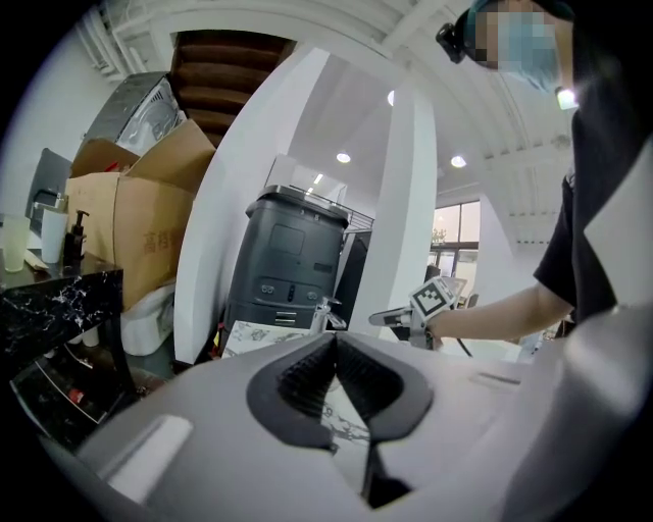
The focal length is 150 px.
please estimate depth for the point at (210, 235)
Tell me briefly.
=> It's roughly 22.2 inches from the lens.
I'm trying to figure out if the point at (199, 344) or the point at (261, 169) is closer to the camera. Which? Tell me briefly.
=> The point at (199, 344) is in front.
For this image, determine the depth of the point at (464, 253). Tell me briefly.
=> Roughly 163.2 inches.
Depth to the point at (299, 147), please. Tell me briefly.
=> Somewhere near 166.3 inches.
What's the distance to the point at (463, 187) from the camera position? Tell me briefly.
=> It's about 148.8 inches away.
